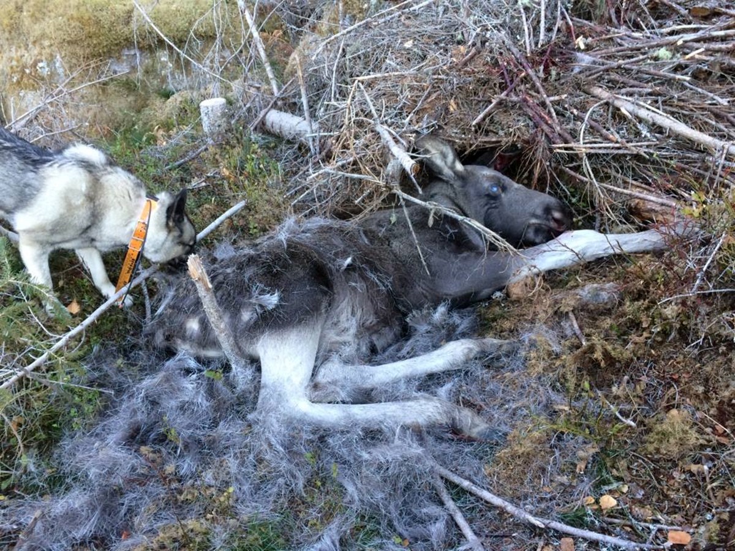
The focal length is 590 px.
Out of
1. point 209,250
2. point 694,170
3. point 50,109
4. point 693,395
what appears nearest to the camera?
point 693,395

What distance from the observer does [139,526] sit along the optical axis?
302cm

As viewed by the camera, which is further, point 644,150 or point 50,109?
point 50,109

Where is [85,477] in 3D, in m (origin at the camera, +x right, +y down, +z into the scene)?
(-1.59, 1.14, 3.32)

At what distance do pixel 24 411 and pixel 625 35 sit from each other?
15.7 feet

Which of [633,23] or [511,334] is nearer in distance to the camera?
[511,334]

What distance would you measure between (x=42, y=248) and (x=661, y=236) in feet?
14.1

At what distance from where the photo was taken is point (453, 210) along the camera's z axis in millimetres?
4562

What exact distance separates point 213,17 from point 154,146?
181cm

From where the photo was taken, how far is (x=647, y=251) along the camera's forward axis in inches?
154

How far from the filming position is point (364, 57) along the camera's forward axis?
4.96 meters

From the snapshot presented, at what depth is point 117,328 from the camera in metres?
4.18

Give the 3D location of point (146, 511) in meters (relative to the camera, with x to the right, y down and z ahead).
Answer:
(-1.15, 1.23, 3.06)

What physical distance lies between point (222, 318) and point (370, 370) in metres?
1.04

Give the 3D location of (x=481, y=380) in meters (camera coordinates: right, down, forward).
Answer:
(0.73, 0.67, 3.74)

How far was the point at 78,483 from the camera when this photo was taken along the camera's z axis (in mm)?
3293

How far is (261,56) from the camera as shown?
5.71 meters

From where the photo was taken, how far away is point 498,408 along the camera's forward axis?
3502mm

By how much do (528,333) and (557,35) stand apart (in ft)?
7.99

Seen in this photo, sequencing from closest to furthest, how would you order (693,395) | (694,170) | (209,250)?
1. (693,395)
2. (694,170)
3. (209,250)

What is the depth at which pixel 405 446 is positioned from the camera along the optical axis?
3.28 meters

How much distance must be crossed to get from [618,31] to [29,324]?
4.63 m

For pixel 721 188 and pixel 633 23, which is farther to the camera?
pixel 633 23
